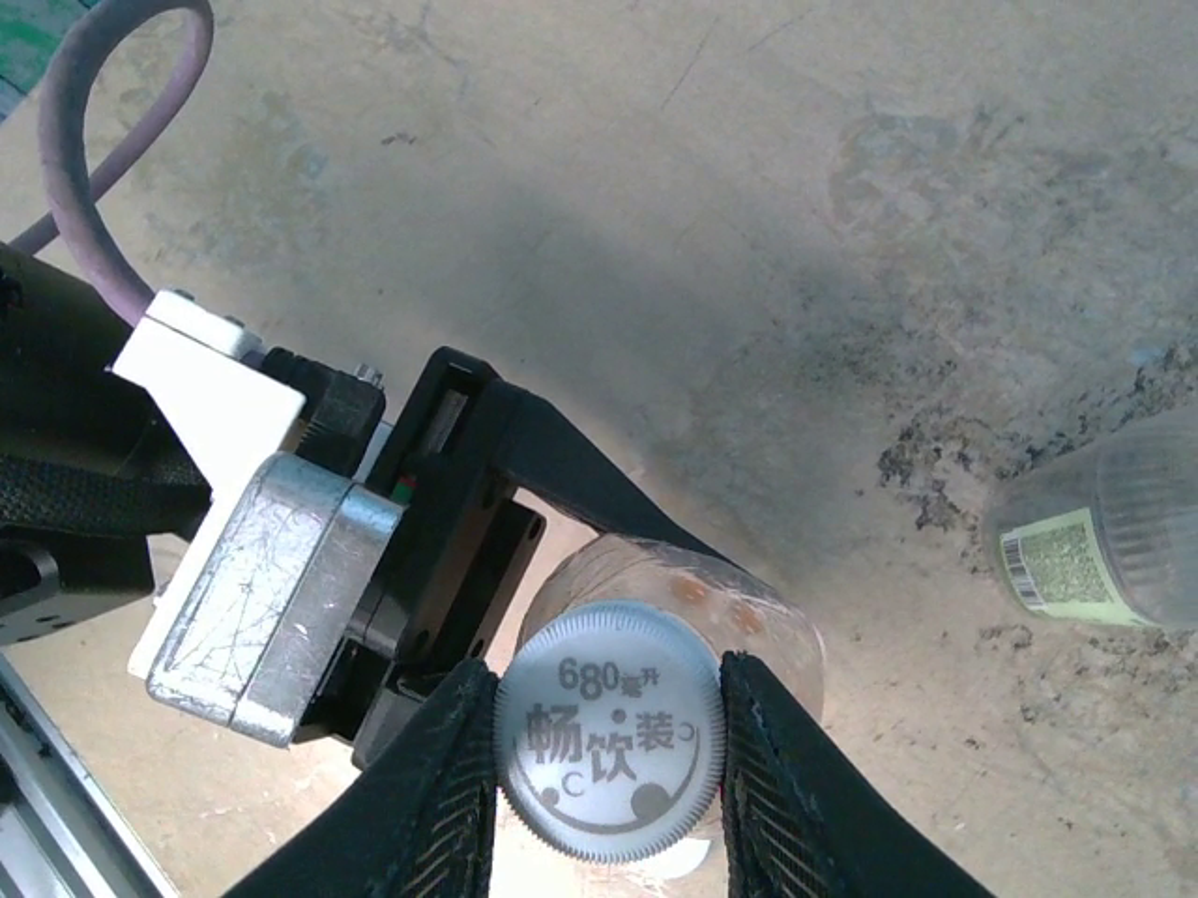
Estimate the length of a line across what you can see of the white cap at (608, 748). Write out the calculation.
True size ≈ 3.0 cm
Endpoints: (608, 603), (608, 861)
Apparent size = 861 − 603 = 258 px
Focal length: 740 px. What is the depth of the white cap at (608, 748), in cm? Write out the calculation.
Depth = focal length × true size / apparent size = 740 × 3.0 / 258 = 8.6 cm
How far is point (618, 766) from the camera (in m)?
0.086
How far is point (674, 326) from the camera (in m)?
0.373
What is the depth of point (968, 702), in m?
0.312
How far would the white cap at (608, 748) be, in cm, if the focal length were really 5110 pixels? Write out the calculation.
Depth = focal length × true size / apparent size = 5110 × 3.0 / 258 = 59.4 cm
